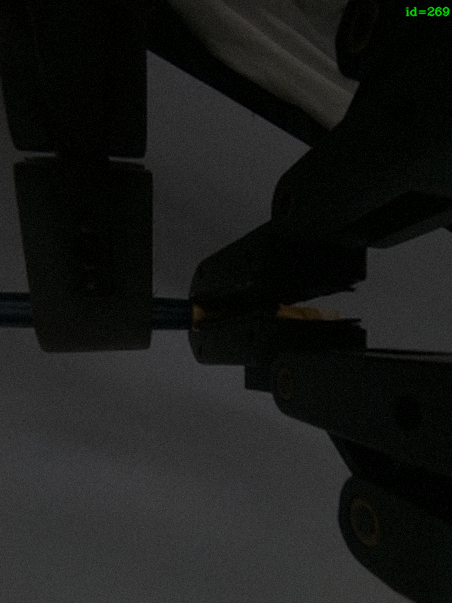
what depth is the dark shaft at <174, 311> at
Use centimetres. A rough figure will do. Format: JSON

{"result_cm": 9}

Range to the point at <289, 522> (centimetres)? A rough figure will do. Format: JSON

{"result_cm": 17}

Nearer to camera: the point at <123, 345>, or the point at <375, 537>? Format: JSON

{"result": "point at <375, 537>"}

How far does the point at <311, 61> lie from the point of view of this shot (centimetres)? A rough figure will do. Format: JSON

{"result_cm": 25}

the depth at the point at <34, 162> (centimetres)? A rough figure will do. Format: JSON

{"result_cm": 7}

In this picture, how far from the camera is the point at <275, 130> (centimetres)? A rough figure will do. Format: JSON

{"result_cm": 21}

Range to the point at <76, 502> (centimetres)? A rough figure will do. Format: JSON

{"result_cm": 15}

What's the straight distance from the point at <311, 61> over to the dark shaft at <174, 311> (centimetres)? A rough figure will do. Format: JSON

{"result_cm": 22}

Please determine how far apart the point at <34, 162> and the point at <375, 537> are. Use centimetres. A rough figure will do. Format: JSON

{"result_cm": 7}

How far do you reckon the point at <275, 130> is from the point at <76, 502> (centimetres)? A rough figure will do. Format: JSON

{"result_cm": 19}

